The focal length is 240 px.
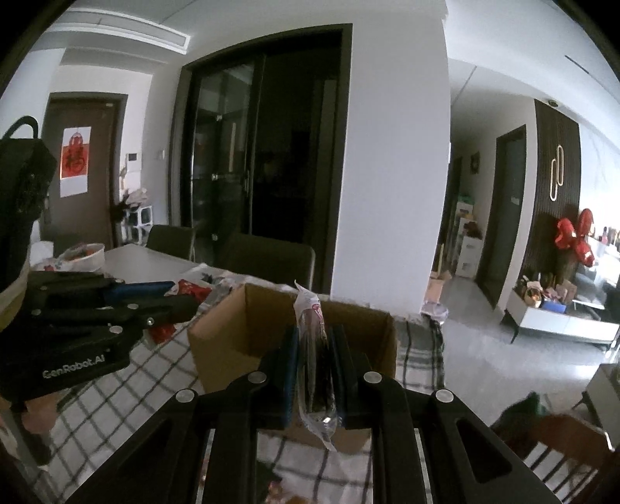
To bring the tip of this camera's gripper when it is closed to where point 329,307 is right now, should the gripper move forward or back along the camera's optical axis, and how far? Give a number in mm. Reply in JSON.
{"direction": "forward", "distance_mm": 202}

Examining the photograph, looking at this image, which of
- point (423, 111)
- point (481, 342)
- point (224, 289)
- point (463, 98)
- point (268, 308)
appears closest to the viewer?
point (268, 308)

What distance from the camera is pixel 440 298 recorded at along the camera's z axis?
7.411ft

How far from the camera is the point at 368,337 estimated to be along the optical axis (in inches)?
12.92

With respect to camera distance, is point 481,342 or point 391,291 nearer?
point 391,291

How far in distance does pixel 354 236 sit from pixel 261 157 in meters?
0.877

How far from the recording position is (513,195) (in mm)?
1940

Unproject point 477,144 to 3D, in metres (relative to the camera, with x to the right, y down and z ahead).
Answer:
(2.641, -1.984, 2.804)

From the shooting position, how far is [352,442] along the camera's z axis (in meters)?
0.225

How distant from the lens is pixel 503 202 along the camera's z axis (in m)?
2.218

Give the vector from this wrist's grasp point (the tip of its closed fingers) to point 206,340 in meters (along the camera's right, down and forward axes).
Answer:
(-0.115, 0.041, 0.098)

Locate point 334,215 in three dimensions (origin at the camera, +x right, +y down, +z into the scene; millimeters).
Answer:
(116, -300, 1362)

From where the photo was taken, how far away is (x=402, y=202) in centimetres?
121.1

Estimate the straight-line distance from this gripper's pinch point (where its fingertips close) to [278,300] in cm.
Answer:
22.9

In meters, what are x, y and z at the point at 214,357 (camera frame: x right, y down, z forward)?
(-0.108, 0.098, 0.231)

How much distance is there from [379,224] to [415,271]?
345 millimetres

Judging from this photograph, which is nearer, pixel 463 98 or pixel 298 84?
pixel 298 84

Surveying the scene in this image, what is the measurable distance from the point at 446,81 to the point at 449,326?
183.6 centimetres

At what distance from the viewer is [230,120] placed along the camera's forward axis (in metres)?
1.500

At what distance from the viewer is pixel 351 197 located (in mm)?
1294

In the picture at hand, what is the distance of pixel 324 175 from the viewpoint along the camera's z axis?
1449mm

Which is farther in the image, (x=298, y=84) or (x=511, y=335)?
(x=511, y=335)

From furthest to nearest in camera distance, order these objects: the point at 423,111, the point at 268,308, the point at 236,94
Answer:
the point at 236,94
the point at 423,111
the point at 268,308

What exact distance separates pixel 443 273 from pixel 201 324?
1.894m

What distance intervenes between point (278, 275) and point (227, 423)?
72.2 cm

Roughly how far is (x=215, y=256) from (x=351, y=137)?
4.769 feet

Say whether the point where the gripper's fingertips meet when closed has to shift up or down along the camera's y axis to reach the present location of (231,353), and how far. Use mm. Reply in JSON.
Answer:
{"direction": "down", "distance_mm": 50}
